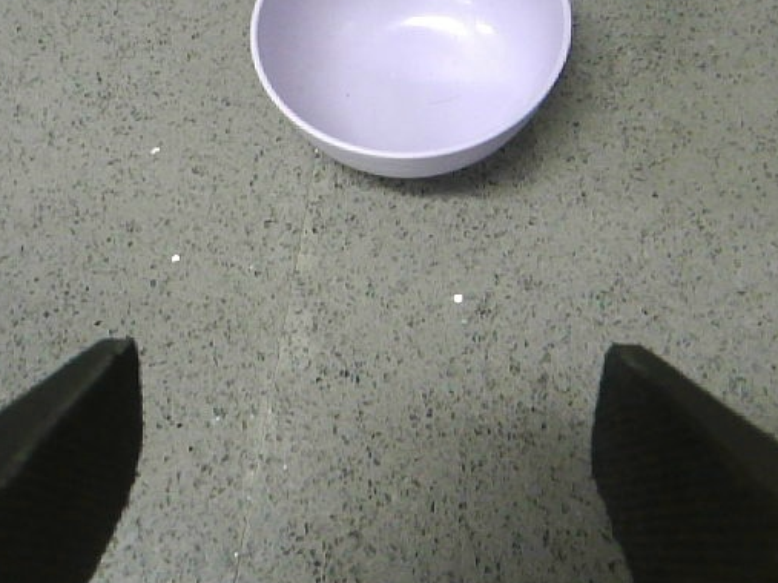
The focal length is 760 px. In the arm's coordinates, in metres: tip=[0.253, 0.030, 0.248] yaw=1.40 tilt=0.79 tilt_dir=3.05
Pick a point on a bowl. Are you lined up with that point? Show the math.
Bowl: at (412, 25)
Where the gripper would land if lowered straight down: (400, 484)
Error right in the picture ≈ 0.007 m
Error up in the picture ≈ 0.209 m
Picture right, in the arm's axes = (cos(yaw), sin(yaw)) = (cos(1.40), sin(1.40)) = (0.170, 0.985)
Picture up, in the arm's axes = (-sin(yaw), cos(yaw)) = (-0.985, 0.170)
Move = error right × picture right + error up × picture up = 0.007 × (0.170, 0.985) + 0.209 × (-0.985, 0.170) = (-0.205, 0.042) m
New position = tip + move = (0.253, 0.030) + (-0.205, 0.042) = (0.048, 0.072) m
Length of the move = √((-0.205)² + 0.042²) = 0.209 m
Lined up (within 0.02 m)? 0.209 ≥ 0.02, so no
